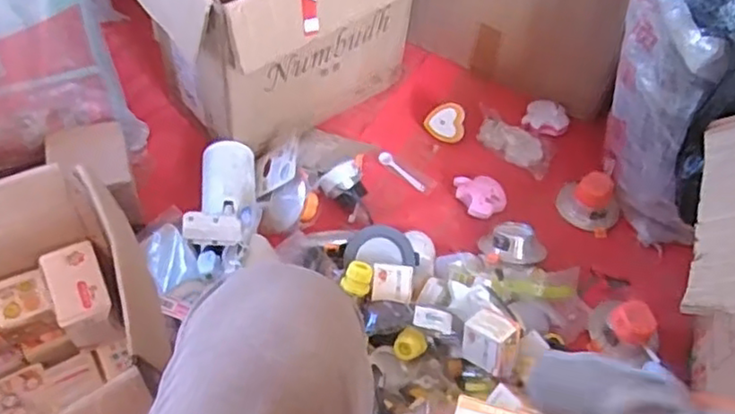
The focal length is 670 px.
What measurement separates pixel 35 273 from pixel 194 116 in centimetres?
44.4

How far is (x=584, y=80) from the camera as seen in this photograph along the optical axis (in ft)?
3.655

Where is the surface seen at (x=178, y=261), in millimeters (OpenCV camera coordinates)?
(-260, 75, 927)

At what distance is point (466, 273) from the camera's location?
0.942m

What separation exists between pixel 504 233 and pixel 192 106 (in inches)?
20.41

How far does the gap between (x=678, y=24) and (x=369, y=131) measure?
53.2cm

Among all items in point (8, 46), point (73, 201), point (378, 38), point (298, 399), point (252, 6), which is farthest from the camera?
point (378, 38)

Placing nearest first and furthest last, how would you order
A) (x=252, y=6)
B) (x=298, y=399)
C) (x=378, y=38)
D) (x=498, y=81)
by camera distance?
1. (x=298, y=399)
2. (x=252, y=6)
3. (x=378, y=38)
4. (x=498, y=81)

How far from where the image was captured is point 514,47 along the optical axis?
1.141 meters

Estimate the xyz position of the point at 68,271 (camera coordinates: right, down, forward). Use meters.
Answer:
(-0.305, 0.065, 0.687)

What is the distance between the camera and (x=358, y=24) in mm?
1016

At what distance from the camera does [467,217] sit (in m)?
1.070

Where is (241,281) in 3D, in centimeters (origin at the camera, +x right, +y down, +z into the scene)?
(-8.3, 4.9, 44.5)

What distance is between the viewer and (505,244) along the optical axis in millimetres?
983

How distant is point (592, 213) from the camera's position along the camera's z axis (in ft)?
3.504

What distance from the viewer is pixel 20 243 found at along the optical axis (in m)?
0.664

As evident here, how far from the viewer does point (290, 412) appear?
39.1 cm

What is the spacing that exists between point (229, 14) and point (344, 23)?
214mm

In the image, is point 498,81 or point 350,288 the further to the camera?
point 498,81

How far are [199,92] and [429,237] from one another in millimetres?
409

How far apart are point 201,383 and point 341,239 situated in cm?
55.4

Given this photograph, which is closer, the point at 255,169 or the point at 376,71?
the point at 255,169

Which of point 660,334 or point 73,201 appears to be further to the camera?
point 660,334
